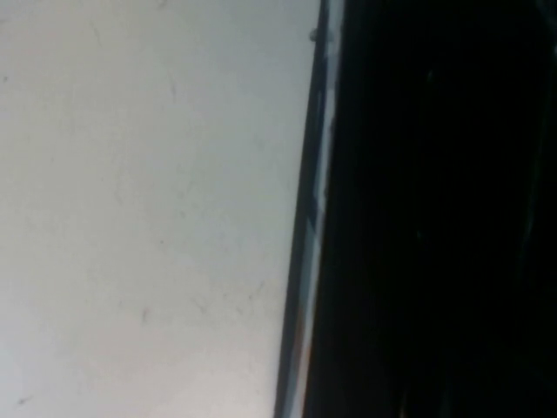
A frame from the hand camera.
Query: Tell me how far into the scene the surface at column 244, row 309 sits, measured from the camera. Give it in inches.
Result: 6.2 in
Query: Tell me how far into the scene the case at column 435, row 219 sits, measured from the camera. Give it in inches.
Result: 5.4 in
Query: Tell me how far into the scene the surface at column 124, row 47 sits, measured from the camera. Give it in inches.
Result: 5.6 in
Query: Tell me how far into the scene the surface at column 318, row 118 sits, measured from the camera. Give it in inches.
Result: 5.4 in
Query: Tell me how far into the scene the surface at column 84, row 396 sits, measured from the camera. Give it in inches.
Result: 6.3 in
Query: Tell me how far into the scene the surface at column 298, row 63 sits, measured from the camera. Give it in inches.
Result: 5.6 in
